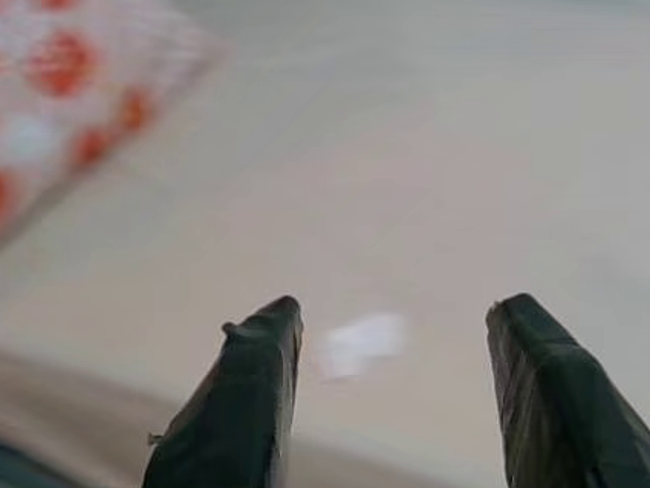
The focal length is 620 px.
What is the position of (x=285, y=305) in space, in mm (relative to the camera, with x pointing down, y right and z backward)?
(9, -6, -96)

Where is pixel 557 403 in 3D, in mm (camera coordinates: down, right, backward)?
(19, 27, -73)

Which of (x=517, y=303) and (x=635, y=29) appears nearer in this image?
(x=517, y=303)

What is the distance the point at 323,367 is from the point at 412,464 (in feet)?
0.34

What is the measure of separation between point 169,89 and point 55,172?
0.20 m

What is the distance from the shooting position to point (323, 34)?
898mm

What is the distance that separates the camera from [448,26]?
35.12 inches

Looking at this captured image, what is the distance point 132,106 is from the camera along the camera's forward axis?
76.1 centimetres

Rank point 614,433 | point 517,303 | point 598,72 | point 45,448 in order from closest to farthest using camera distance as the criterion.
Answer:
point 614,433, point 517,303, point 45,448, point 598,72

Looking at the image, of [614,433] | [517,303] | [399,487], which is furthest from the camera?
[399,487]

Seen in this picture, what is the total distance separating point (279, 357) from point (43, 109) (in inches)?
26.10

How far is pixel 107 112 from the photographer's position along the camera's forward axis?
28.61 inches

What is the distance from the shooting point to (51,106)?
2.182 feet

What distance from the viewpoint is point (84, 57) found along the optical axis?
0.71 m

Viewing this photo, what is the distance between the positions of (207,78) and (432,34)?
0.32 meters

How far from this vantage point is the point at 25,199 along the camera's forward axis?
646 mm

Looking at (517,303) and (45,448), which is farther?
(45,448)

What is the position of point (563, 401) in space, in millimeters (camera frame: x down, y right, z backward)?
(18, 28, -72)

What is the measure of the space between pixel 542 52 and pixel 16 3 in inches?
25.28

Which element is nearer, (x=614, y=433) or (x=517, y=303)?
(x=614, y=433)

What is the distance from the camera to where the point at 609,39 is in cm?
84.6

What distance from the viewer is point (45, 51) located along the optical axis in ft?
2.20
